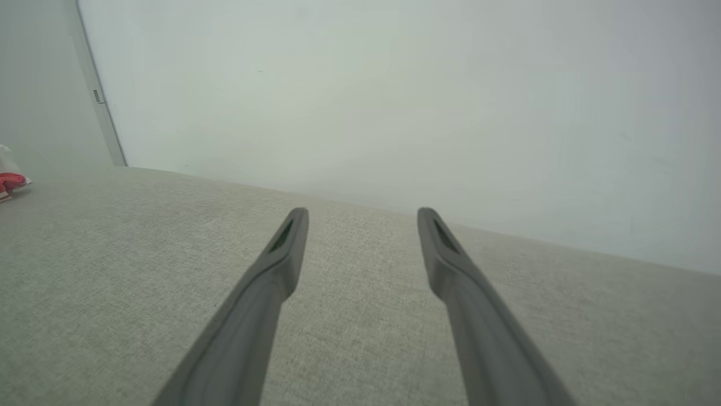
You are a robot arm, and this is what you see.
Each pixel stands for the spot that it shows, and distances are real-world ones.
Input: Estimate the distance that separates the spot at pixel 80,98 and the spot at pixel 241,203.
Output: Close to 0.733 meters.
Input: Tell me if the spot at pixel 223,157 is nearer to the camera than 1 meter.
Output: yep
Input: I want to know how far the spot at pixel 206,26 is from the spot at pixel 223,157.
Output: Close to 0.274 meters.
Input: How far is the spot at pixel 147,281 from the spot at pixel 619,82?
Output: Around 0.561 meters, point to point.
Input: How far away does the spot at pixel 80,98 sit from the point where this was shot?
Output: Close to 0.680 meters.
